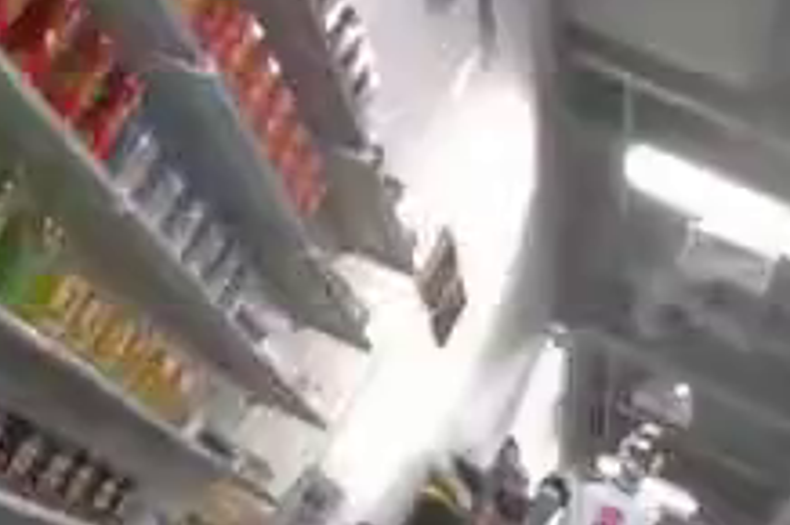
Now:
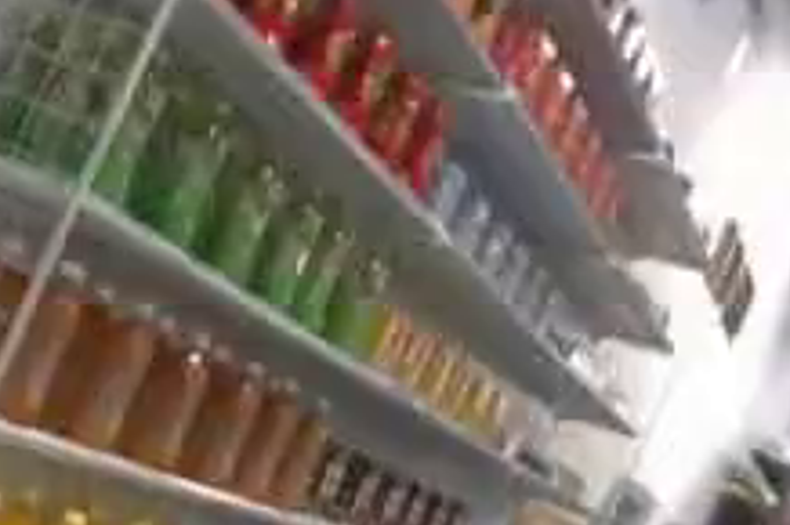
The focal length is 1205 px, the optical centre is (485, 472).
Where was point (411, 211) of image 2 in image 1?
[92, 173]
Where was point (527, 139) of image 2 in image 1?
[227, 118]
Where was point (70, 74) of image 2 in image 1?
out of view
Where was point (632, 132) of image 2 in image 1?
[341, 128]
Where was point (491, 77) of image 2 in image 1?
[190, 50]
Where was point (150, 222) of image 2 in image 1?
out of view
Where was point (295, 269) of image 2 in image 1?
out of view
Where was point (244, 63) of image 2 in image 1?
out of view
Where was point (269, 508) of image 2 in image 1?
out of view
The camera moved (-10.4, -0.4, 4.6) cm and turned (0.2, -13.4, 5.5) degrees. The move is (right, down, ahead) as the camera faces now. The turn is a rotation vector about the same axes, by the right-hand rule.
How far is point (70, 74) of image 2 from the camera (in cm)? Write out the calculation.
Same point in image 1: out of view, so can't triangulate
Estimated depth ≈ 158.4 cm
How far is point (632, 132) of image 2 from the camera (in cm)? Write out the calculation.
Same point in image 1: (341, 128)
Lens distortion: small
With the camera's turn undone = (341, 128) rotated by (-0.2, 13.4, -5.5) degrees = (592, 136)
Shift in x = 592 − 632 = -40 px
Pixels from centre = 592 − 485 = 107 px
Depth = (focal length × move right − pixels from centre × move ahead) / shift = (1205 × (-10.4) − 107 × 4.6) / (-40) = (-12532 − 492.2) / (-40) = -13024.2 / (-40) = 325.6 cm
